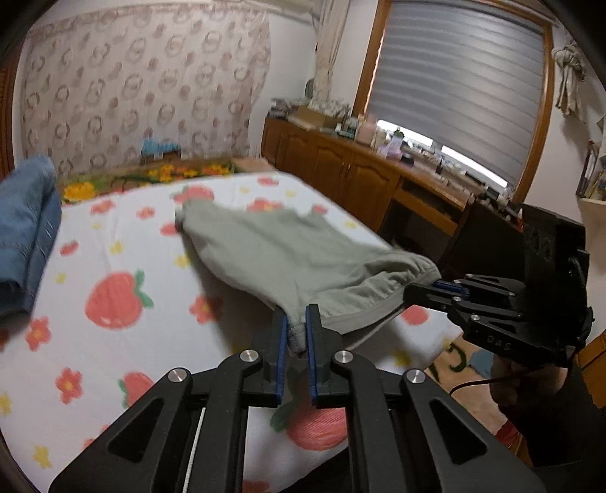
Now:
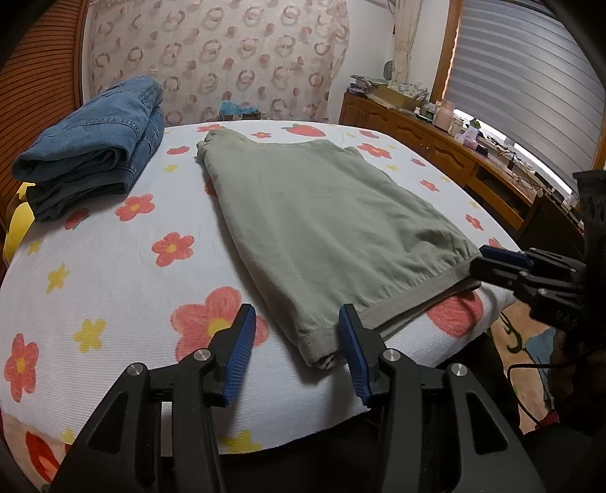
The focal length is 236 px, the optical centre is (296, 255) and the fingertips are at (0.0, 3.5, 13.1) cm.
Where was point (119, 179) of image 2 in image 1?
[18, 306]
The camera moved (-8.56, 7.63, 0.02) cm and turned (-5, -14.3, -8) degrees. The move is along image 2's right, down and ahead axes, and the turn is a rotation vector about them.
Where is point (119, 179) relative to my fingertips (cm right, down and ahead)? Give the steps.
Same point in image 1: (18, 306)
Lens distortion: too large to triangulate
Depth by eye ~ 17.5 cm
Right of the camera ~ -17.6 cm
Down from the camera ~ -7.5 cm
Offset = (right, down, depth) - fingertips = (-17.6, -7.5, 17.5) - (0.0, 3.5, 13.1) = (-17.6, -11.0, 4.4) cm
Between the fingers? no
